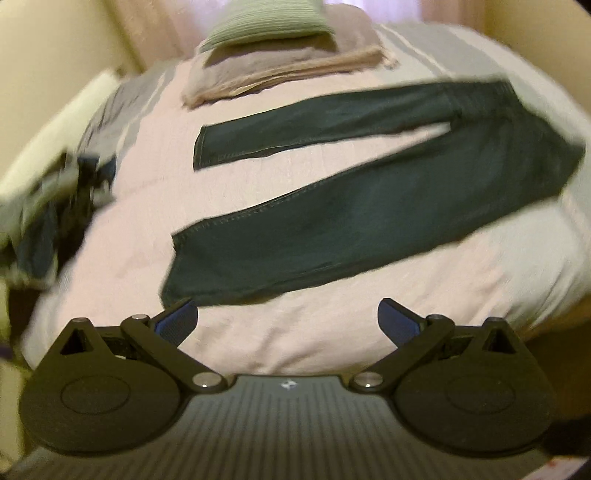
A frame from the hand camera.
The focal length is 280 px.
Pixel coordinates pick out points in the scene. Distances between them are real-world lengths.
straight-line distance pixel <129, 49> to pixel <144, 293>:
195.0 centimeters
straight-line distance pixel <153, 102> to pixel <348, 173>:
104.0 centimeters
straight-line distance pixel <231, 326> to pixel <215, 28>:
92.1 centimeters
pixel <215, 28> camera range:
67.9 centimeters
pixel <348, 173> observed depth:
49.5 centimeters
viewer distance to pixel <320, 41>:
70.5 centimeters
